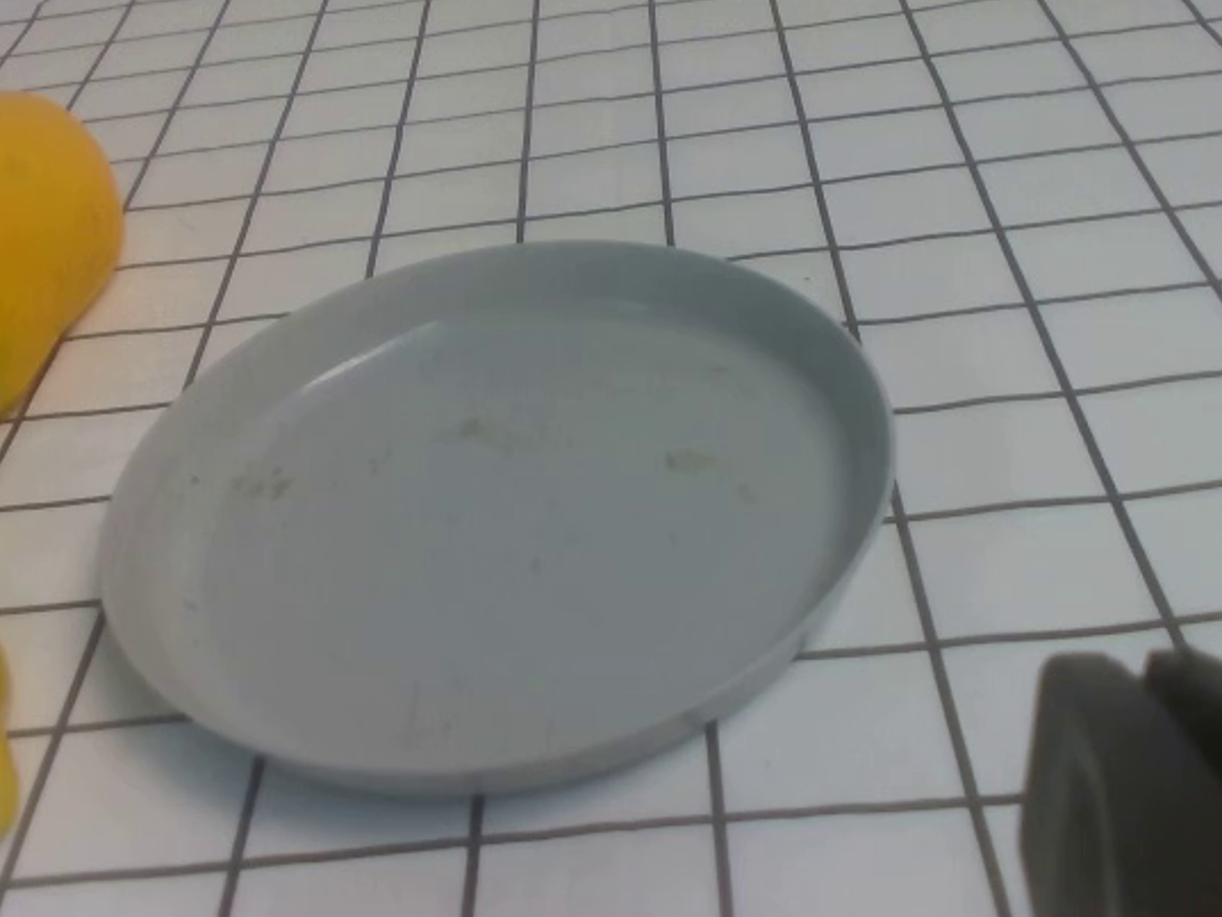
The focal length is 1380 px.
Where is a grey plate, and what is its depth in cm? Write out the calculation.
Location: (508, 510)
Edge pixels: (107, 619), (893, 422)
Apparent size = sqrt((893 - 107)^2 + (619 - 422)^2) = 810 px
Actual size ≈ 19.8 cm
Depth = focal length * actual size / apparent size = 1380 * 19.8 / 810 = 33.7 cm
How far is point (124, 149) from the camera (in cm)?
58.1
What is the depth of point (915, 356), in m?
0.405
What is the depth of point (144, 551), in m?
0.357
